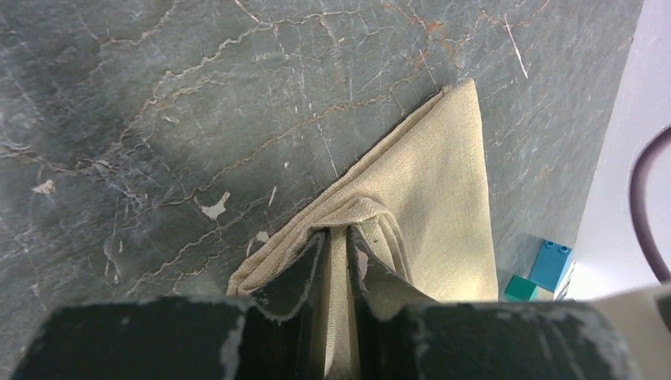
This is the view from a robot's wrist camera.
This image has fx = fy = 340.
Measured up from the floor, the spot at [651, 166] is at 6.0 cm.
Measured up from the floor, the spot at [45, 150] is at 0.0 cm.
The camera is 10.9 cm above the floor.
